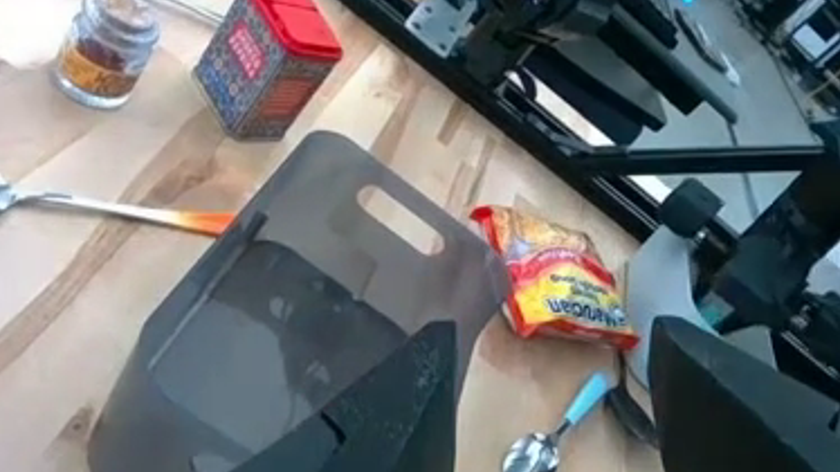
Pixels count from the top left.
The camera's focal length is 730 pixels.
**Say left or right: where is the gripper relative to the grey bin near (313, 291) in the picture?**
Right.

**In the frame, is the small spice jar near (113, 34) to the right or to the left of the grey bin near (313, 291)?**
Left.

**With a forward move of 60 cm, do the fingertips end up beyond where they'd be level with the grey bin near (313, 291)? Reply YES or NO.**
YES.

**Direction in the image for moving the grey bin near (313, 291) to the small spice jar near (113, 34)? Answer up or down.**
Up.

